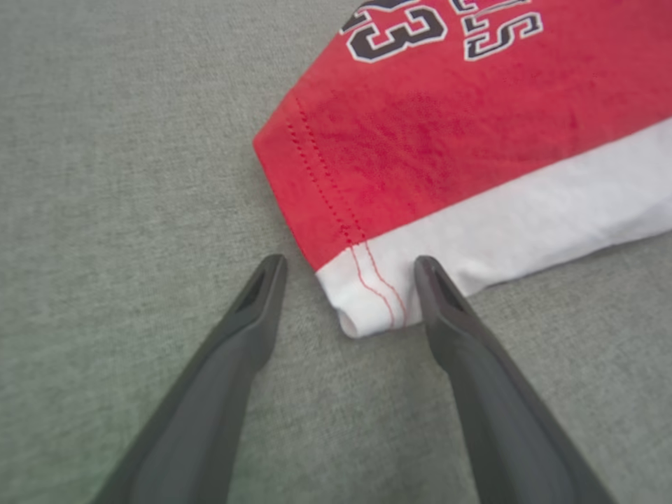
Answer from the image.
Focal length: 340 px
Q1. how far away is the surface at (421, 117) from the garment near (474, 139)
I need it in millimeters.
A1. approx. 18 mm

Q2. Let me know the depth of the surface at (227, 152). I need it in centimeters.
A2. approx. 12.1 cm

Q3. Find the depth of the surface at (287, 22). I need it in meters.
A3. approx. 0.168 m

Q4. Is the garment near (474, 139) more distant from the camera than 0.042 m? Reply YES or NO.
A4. YES

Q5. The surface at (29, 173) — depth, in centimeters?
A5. approx. 11.1 cm

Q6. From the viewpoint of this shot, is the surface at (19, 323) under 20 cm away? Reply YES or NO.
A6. YES

